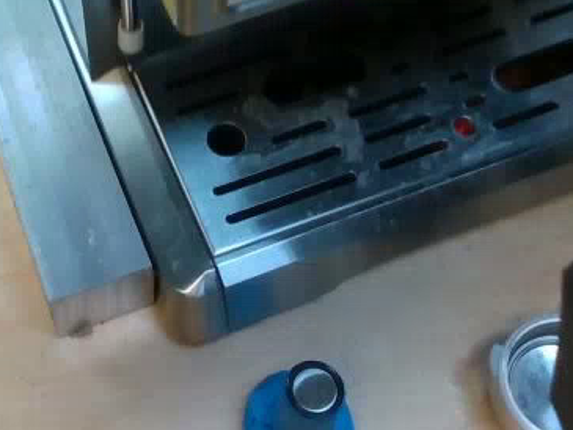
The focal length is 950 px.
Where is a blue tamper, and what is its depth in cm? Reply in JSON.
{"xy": [300, 419], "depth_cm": 39.0}
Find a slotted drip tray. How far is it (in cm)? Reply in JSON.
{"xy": [377, 154], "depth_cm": 45.7}
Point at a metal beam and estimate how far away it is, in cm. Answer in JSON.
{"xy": [18, 76], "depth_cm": 48.8}
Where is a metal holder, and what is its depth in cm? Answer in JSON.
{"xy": [526, 374], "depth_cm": 44.1}
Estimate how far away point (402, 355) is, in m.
0.466
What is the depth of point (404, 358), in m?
0.466
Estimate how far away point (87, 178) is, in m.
0.459
